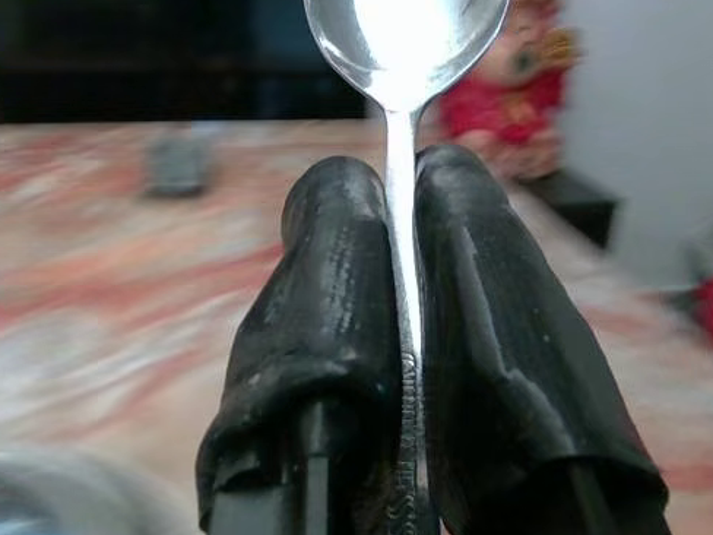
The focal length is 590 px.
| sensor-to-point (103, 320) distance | 37.3 cm |
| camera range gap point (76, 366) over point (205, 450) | 26.0 cm |
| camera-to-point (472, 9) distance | 10.9 cm |
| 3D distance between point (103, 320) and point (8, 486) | 18.3 cm |
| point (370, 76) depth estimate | 11.1 cm |
